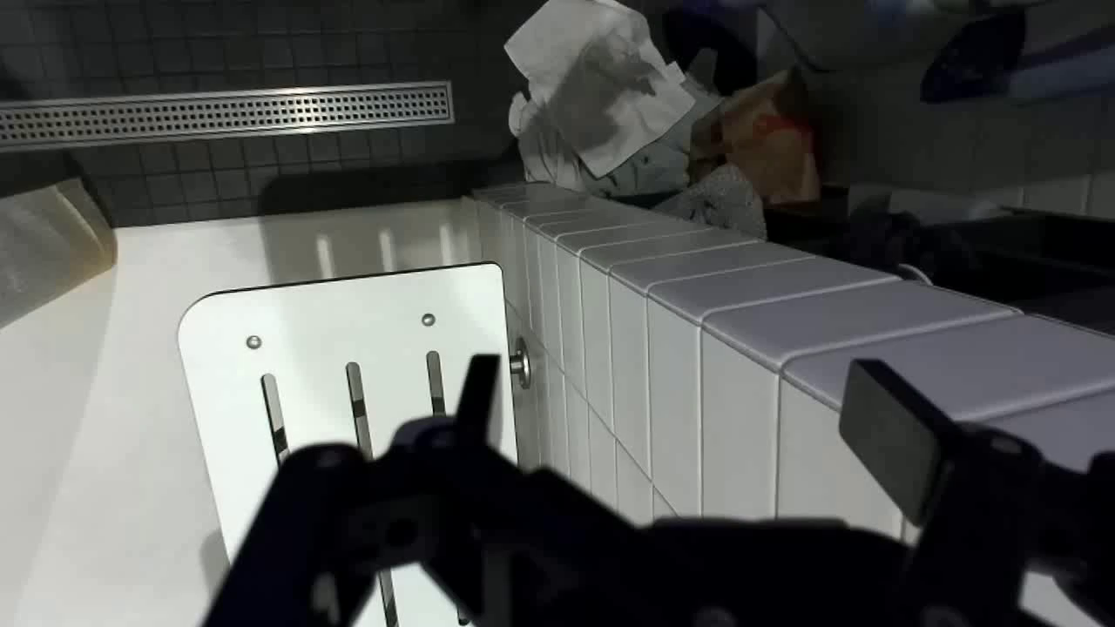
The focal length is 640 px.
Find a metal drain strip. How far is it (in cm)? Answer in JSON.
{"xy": [44, 124], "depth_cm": 96.1}
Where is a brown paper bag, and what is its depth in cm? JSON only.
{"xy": [753, 136], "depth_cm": 100.4}
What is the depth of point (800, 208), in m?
0.882
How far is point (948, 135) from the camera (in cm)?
83.2
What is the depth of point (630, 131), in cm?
114.5
